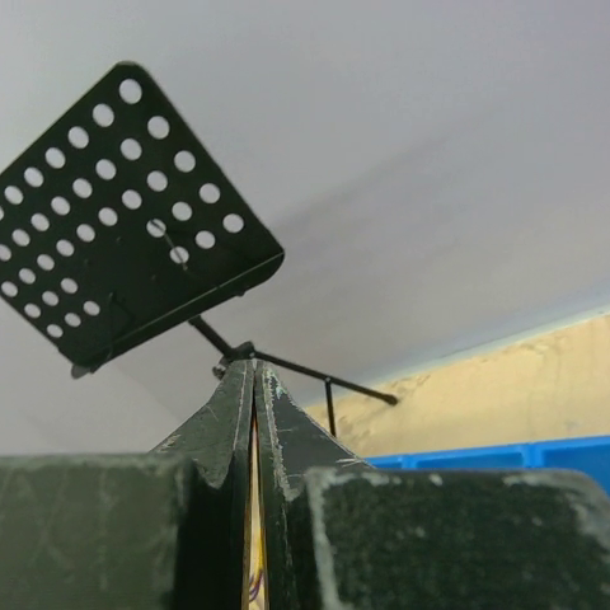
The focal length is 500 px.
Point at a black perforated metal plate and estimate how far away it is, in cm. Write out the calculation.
Location: (115, 231)
Endpoints: (34, 144), (194, 314)
Size in the image = √((194 − 34)² + (314 − 144)²) = 233 px
Physical size ≈ 27.0 cm
Distance from the camera = focal length × physical size / size in the image = 500 × 27.0 / 233 = 57.9 cm
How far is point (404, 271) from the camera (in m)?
0.83
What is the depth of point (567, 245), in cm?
74.0
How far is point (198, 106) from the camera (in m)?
0.73
